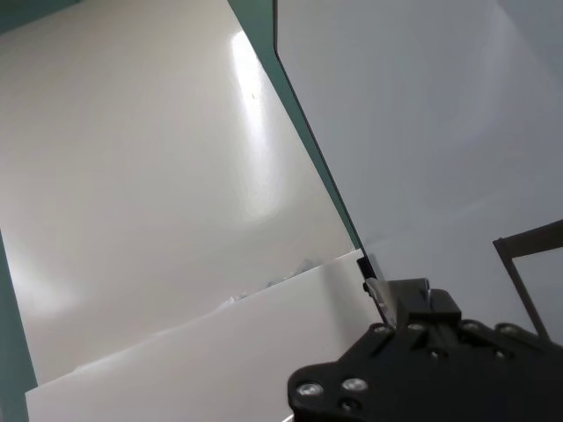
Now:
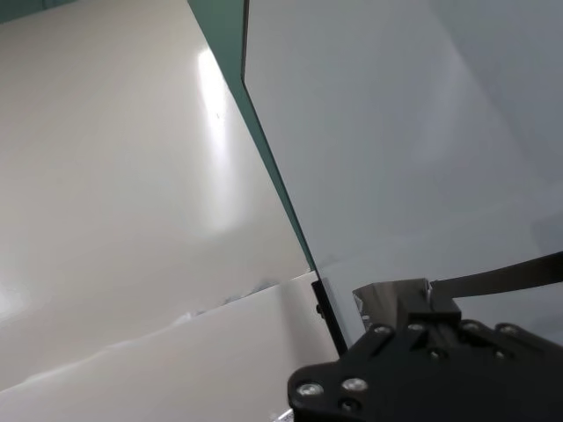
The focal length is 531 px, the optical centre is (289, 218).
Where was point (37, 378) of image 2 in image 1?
[86, 366]
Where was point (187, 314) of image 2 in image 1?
[231, 299]
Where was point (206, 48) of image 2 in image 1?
[238, 29]
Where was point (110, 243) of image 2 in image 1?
[152, 231]
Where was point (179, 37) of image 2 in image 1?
[211, 19]
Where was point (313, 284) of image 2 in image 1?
[359, 261]
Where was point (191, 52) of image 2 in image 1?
[223, 34]
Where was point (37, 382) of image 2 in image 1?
[86, 370]
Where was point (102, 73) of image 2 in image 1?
[136, 61]
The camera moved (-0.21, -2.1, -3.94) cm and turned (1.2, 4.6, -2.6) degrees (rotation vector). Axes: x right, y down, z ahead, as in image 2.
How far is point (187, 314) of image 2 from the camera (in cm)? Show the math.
Same point in image 1: (231, 299)
Lens distortion: small
With the camera's turn undone = (231, 299) rotated by (-1.2, -4.6, 2.6) degrees = (183, 308)
Shift in y = 308 - 314 = -6 px, too small to triangulate
Depth ~ 118.7 cm
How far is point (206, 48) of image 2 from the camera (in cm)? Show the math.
Same point in image 1: (238, 29)
Lens distortion: small
With the camera's turn undone = (238, 29) rotated by (-1.2, -4.6, 2.6) degrees = (204, 36)
Shift in y = 36 - 48 = -12 px
Pixels from centre = 36 - 218 = -182 px
Depth = (focal length * move down - pixels from centre * move ahead) / shift = (531 * (-2.1) - (-182) * (-3.94)) / (-12) = (-1115.1 - 717.08) / (-12) = -1832.18 / (-12) = 152.7 cm
